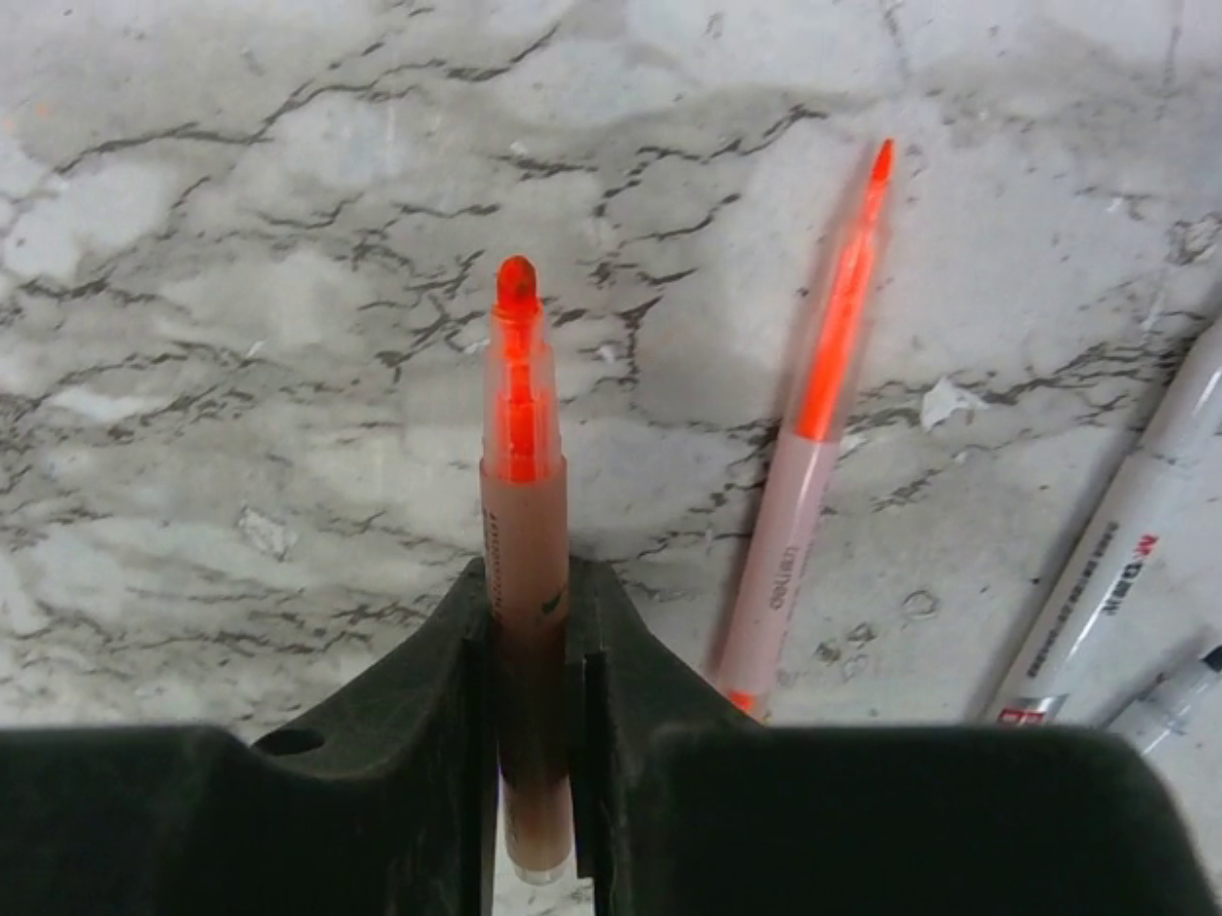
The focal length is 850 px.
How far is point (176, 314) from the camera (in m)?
0.14
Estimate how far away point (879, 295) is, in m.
0.13
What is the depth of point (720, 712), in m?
0.08
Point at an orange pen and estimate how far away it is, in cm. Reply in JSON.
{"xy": [525, 488], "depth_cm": 10.5}
